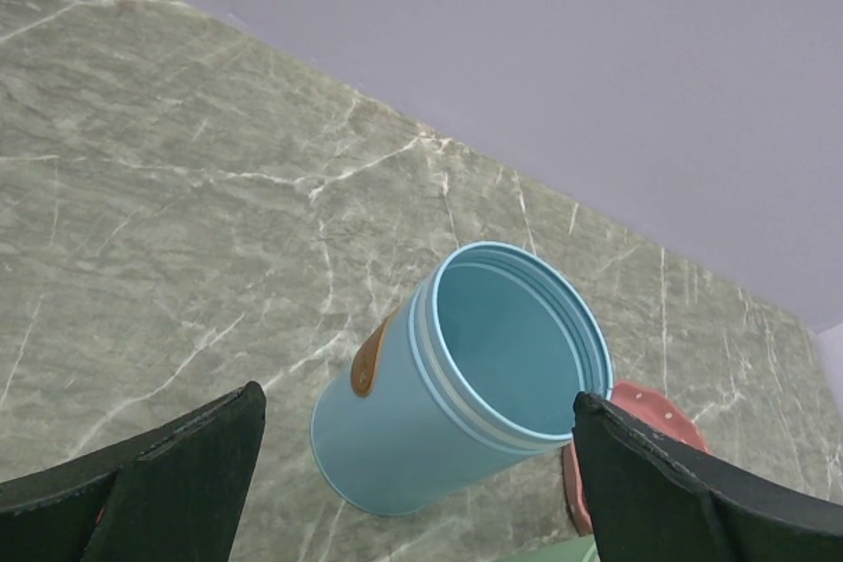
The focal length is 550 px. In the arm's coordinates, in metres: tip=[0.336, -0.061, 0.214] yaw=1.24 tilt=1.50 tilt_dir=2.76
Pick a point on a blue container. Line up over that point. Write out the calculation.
Blue container: pixel (493, 346)
Where the gripper would land: (234, 548)
Gap right in the image: about 0.109 m
Gap up in the image: about 0.115 m
Image right, in the arm's axes = (cos(yaw), sin(yaw)) = (cos(1.24), sin(1.24)) = (0.325, 0.946)
Image up, in the arm's axes = (-sin(yaw), cos(yaw)) = (-0.946, 0.325)
Move = gap right * image right + gap up * image up = 0.109 * (0.325, 0.946) + 0.115 * (-0.946, 0.325) = (-0.073, 0.140) m
Target = tip + move = (0.336, -0.061) + (-0.073, 0.140) = (0.263, 0.079) m
Length of the move = sqrt((-0.073)^2 + 0.140^2) = 0.158 m
Lined up before the move (within 0.02 m)? 0.158 >= 0.02, so no
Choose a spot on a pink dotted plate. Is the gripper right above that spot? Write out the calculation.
Pink dotted plate: pixel (645, 403)
Where the gripper would land: (234, 548)
Gap right in the image: about 0.337 m
Gap up in the image: about 0.170 m
Image right, in the arm's axes = (cos(yaw), sin(yaw)) = (cos(1.24), sin(1.24)) = (0.325, 0.946)
Image up, in the arm's axes = (-sin(yaw), cos(yaw)) = (-0.946, 0.325)
Move = gap right * image right + gap up * image up = 0.337 * (0.325, 0.946) + 0.170 * (-0.946, 0.325) = (-0.051, 0.374) m
Target = tip + move = (0.336, -0.061) + (-0.051, 0.374) = (0.285, 0.313) m
Length of the move = sqrt((-0.051)^2 + 0.374^2) = 0.377 m
Lined up (within 0.02 m)? 0.377 >= 0.02, so no
